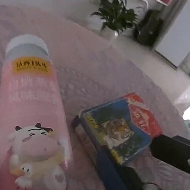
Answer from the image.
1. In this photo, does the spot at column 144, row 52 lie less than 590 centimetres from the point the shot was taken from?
Yes
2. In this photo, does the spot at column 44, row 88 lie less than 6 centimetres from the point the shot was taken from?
No
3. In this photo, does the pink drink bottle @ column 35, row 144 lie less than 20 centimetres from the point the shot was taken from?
Yes
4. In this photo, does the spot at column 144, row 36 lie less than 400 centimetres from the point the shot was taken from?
Yes
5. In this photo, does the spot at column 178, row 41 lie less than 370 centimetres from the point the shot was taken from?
Yes
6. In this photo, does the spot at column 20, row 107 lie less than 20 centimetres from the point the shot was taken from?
Yes
